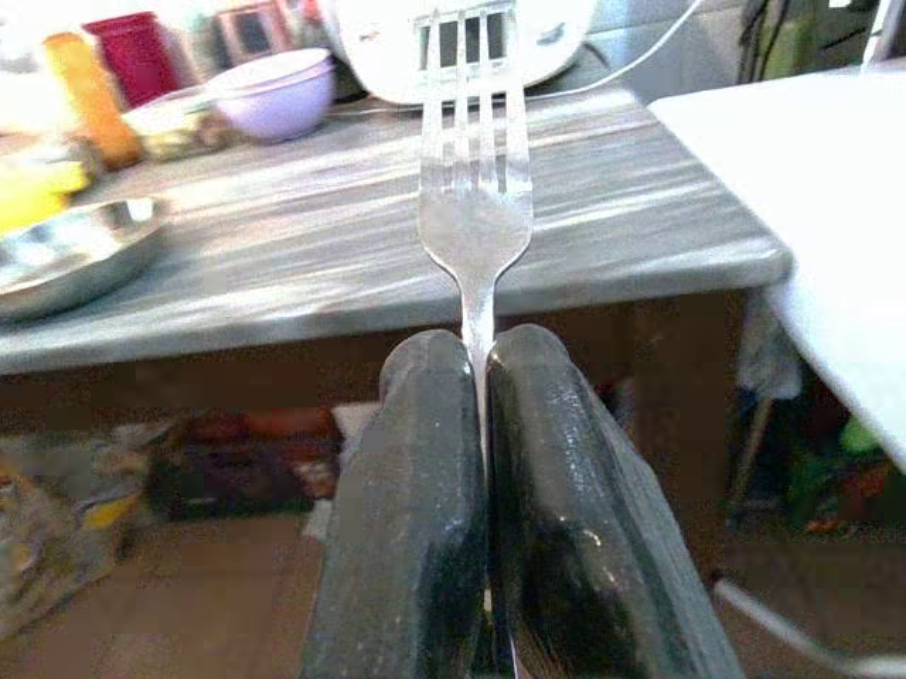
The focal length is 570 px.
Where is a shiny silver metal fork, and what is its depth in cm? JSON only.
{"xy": [473, 218], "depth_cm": 12.1}
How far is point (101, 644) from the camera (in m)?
0.880
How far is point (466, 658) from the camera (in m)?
0.060
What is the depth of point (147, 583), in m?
0.956
